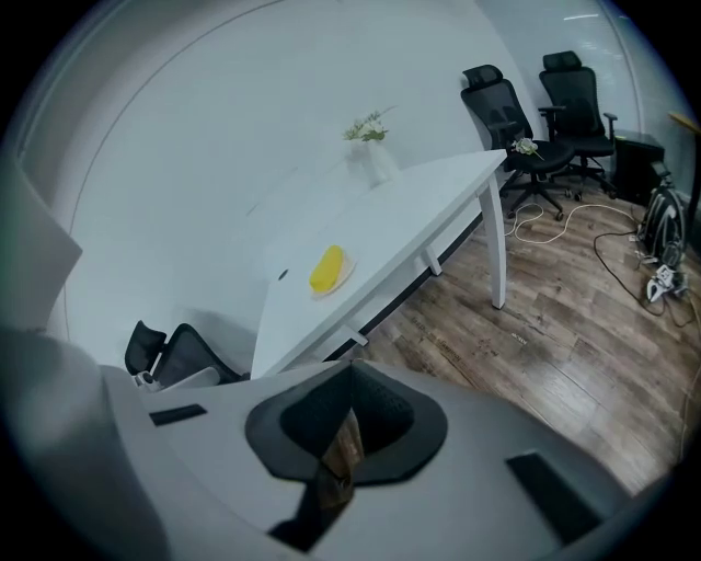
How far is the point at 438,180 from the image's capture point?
0.424 m

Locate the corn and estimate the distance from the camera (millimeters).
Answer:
(325, 270), 353 millimeters

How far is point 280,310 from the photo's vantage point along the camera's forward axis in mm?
484

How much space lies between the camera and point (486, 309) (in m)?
0.807

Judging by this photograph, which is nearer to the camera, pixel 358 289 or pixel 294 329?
pixel 358 289

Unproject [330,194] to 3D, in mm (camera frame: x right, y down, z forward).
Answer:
(-107, -439, 802)

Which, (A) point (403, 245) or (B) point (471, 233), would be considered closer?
(A) point (403, 245)

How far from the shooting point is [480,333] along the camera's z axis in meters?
0.751

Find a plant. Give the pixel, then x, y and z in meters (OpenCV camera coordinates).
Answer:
[372,148], at (0.104, -0.616, 0.658)

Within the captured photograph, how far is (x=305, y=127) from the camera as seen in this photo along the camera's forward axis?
62.9 centimetres

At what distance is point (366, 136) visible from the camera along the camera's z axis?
606mm

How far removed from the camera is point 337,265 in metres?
0.383

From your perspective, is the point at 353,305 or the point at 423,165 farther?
the point at 423,165

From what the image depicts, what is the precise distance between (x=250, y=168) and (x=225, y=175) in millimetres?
131

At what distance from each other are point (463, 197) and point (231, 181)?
0.934 metres

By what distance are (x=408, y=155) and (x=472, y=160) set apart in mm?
593

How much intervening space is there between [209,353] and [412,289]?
140.8cm

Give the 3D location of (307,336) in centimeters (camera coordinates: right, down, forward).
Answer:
(-8.4, 11.3, 30.4)

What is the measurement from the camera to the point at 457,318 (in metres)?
0.901

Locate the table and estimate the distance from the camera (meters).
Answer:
(416,208), 0.381 meters
